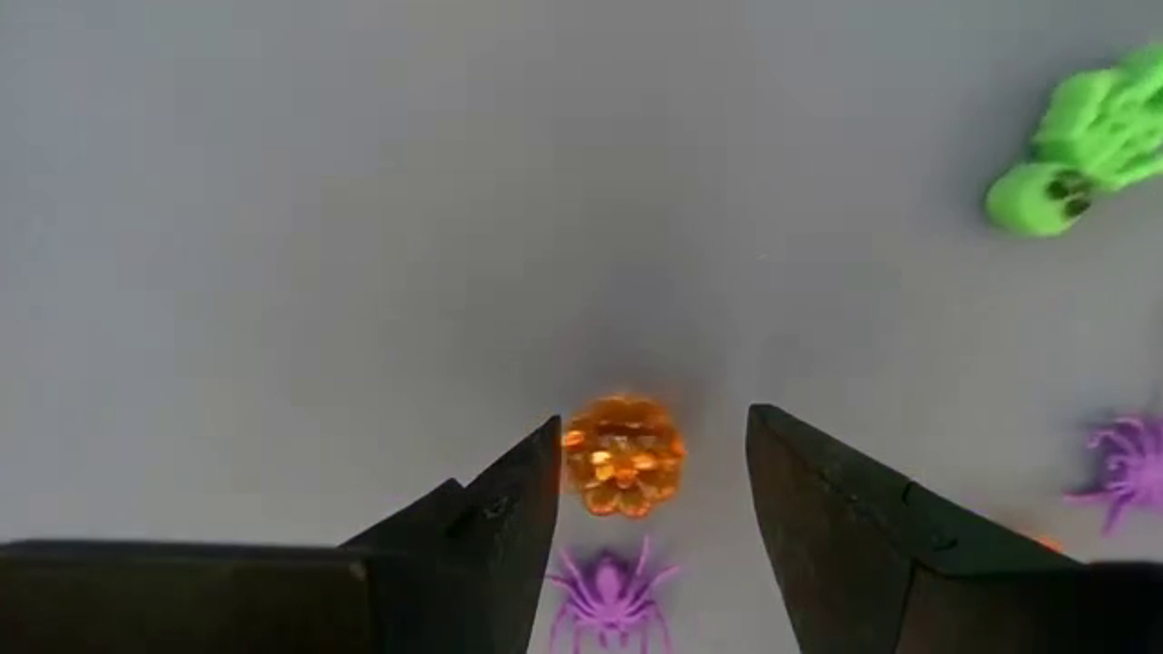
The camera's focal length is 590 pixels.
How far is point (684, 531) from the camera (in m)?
0.121
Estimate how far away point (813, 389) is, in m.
0.114
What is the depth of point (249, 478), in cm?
11.9
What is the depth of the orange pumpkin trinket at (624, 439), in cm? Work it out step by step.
Physical size ≈ 2.3 cm
Endpoints: (624, 395), (624, 515)
Apparent size = 515 - 395 = 120 px
Depth = focal length · physical size / apparent size = 590 · 2.3 / 120 = 11.3 cm
